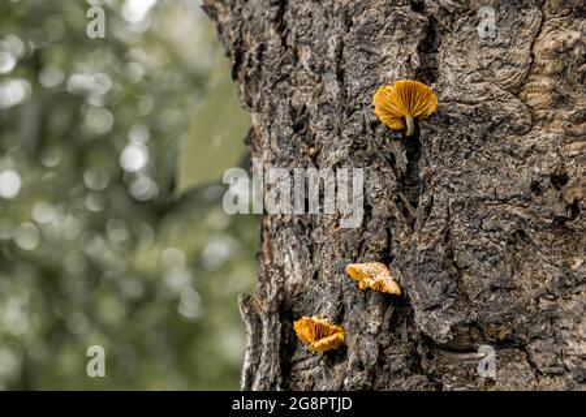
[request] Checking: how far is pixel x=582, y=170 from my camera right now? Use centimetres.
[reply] about 45.0 cm
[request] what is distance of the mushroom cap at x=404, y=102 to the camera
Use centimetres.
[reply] about 45.7 cm
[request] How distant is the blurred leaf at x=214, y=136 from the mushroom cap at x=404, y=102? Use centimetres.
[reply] about 23.3 cm
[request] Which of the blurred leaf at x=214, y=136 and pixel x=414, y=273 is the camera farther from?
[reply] the blurred leaf at x=214, y=136
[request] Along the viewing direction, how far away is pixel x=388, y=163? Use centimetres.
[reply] about 47.0 cm
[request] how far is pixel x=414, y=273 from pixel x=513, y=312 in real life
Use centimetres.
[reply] about 3.8 cm
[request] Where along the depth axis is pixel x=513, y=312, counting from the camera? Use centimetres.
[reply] about 43.9 cm
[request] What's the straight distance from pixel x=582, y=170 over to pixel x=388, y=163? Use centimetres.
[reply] about 7.1 cm
